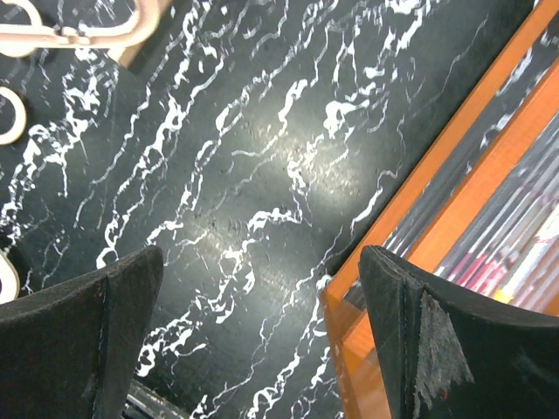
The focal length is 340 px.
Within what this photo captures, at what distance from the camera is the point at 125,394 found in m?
0.113

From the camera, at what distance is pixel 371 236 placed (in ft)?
1.275

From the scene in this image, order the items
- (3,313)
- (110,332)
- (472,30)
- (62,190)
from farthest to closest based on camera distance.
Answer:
(62,190)
(472,30)
(110,332)
(3,313)

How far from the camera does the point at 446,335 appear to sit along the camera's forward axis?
76 mm

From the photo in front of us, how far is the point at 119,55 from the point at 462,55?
1.245 feet

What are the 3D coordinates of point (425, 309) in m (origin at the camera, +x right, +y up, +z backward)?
(0.037, -0.025, -0.087)

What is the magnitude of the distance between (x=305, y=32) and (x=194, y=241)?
0.273m

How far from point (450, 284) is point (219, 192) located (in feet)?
1.102

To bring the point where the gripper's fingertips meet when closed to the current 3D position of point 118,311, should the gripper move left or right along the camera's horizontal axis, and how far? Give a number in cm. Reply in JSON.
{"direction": "left", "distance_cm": 4.2}

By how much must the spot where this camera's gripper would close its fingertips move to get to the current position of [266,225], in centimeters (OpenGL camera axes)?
(-0.8, 0.2, -25.9)

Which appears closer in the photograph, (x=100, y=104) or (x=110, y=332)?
(x=110, y=332)

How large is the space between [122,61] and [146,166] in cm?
11.9

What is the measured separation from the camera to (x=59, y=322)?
7.7cm

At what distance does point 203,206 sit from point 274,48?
20.0 centimetres

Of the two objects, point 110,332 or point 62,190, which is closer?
point 110,332

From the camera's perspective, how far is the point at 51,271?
429mm

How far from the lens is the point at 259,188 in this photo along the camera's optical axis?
1.326ft

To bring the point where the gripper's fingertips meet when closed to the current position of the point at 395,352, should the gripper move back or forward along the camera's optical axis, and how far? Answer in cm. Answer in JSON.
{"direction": "back", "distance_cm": 4.1}

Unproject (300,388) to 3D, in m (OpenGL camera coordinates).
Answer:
(0.026, -0.219, -0.425)

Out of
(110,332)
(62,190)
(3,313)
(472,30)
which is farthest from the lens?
(62,190)

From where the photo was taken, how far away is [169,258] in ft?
1.373

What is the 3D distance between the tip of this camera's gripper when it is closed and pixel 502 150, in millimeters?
199

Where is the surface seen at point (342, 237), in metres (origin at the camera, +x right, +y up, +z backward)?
(0.074, -0.029, -0.404)

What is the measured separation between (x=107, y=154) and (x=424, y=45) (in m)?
0.387

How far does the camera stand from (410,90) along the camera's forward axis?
38.4cm

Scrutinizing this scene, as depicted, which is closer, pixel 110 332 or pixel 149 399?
pixel 110 332

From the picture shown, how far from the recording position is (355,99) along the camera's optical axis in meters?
0.388
